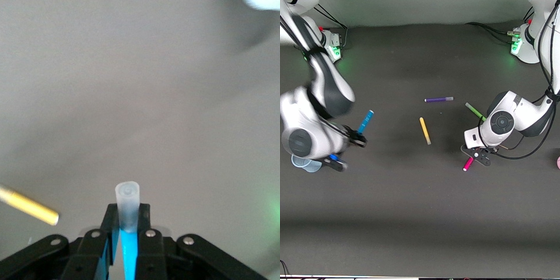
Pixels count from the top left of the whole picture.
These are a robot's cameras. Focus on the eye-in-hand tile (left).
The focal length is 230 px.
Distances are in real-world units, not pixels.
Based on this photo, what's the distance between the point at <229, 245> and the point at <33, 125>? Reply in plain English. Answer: Measured point to point, the point at <229, 245> and the point at <33, 125> are 53.1 cm apart.
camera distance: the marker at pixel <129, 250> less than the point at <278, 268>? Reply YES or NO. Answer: YES
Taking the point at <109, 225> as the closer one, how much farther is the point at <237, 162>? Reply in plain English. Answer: Relative to the camera, the point at <237, 162> is deeper than the point at <109, 225> by 29.0 cm.
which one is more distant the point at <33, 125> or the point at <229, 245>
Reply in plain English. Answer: Seen from the camera, of the point at <33, 125> and the point at <229, 245> the further one is the point at <229, 245>.
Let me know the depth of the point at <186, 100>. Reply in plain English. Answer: The distance from the camera to the point at <186, 100> comes out to 33.9 cm.
